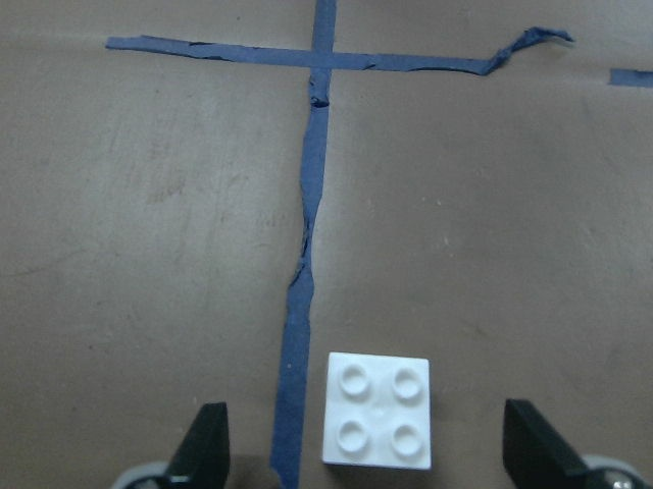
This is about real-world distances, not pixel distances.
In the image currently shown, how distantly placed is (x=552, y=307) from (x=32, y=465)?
0.19 metres

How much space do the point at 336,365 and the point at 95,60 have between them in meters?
0.18

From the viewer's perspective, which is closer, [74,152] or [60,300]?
[60,300]

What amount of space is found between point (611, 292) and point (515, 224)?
4.3 centimetres

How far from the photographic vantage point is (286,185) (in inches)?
7.73

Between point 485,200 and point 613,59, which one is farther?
point 613,59

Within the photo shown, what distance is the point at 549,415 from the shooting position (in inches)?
6.36

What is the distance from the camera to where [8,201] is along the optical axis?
0.19 meters

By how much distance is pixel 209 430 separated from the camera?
128 millimetres

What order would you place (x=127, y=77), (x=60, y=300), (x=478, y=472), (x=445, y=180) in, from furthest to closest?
(x=127, y=77) → (x=445, y=180) → (x=60, y=300) → (x=478, y=472)

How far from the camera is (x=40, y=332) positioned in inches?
6.75

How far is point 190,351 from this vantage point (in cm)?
16.9

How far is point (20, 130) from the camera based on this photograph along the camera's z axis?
0.677ft

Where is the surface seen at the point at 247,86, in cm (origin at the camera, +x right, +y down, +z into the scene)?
(-3.9, -7.2, 21.7)

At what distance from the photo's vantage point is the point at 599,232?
0.19m

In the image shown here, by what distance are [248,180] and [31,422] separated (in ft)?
0.38

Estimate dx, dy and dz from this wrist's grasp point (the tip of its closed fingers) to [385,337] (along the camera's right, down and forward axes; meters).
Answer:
(0.008, -0.025, 0.012)

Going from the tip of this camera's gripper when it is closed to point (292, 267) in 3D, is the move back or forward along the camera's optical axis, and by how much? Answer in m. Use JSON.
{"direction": "forward", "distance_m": 0.023}

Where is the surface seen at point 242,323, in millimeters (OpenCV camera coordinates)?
(-33, 30, 173)

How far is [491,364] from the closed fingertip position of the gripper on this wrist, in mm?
49

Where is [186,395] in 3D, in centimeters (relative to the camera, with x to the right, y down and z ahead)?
(-5.1, 5.4, 16.3)

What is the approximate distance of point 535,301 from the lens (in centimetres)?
17.7

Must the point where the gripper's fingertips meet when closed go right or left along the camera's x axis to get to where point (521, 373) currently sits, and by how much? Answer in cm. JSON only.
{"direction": "right", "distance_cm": 5.6}

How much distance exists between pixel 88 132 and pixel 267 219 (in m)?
0.09

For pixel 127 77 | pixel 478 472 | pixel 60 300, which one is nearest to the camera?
pixel 478 472

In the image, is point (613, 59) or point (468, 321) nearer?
point (468, 321)

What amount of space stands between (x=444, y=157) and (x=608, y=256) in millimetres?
76
